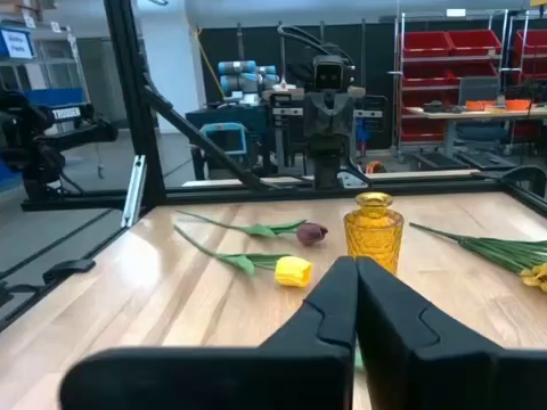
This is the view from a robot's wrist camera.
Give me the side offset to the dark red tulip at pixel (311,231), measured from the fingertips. About 0.027 meters to the left, I think.
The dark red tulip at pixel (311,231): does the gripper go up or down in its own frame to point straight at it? The gripper should go down.
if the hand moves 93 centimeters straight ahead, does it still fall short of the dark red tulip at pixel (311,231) no
